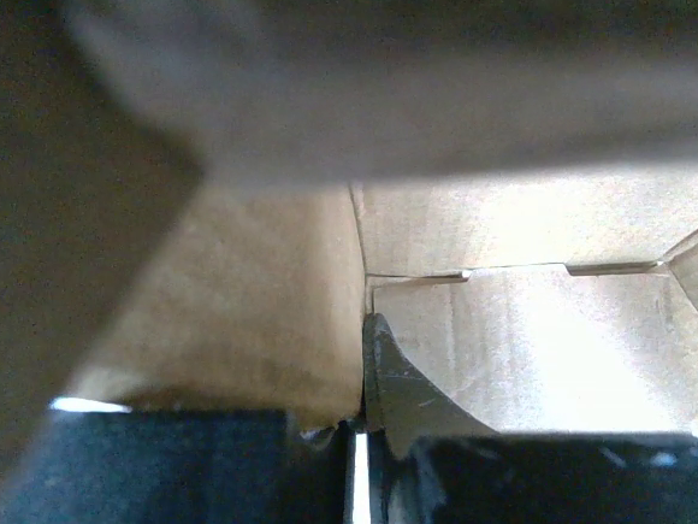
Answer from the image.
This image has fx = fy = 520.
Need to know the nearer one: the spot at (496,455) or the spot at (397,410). The spot at (496,455).
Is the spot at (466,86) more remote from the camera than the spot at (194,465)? Yes.
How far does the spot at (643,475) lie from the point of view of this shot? 0.031m.
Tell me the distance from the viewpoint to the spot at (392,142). 0.082m.
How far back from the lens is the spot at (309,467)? 0.045m.
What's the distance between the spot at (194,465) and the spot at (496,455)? 0.019m.
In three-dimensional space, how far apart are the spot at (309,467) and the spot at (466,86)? 0.057m.
